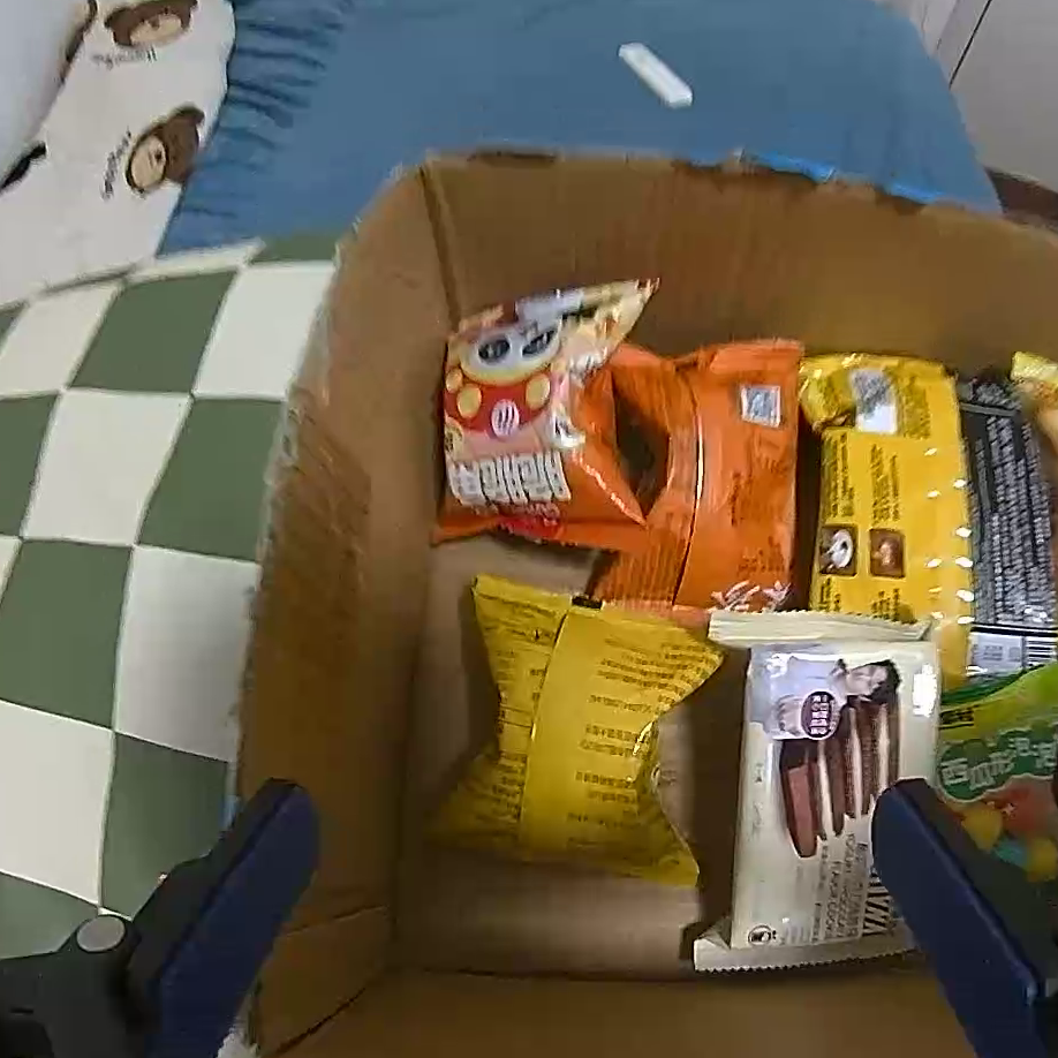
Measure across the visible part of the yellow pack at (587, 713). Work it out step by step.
Real span: about 7.8 cm
Edge pixels: (562, 862), (606, 607)
Span in the image = sqrt((606 - 562)^2 + (862 - 607)^2) = 259 px
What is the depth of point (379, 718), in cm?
20.0
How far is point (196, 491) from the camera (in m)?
0.247
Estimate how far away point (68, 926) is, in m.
0.198
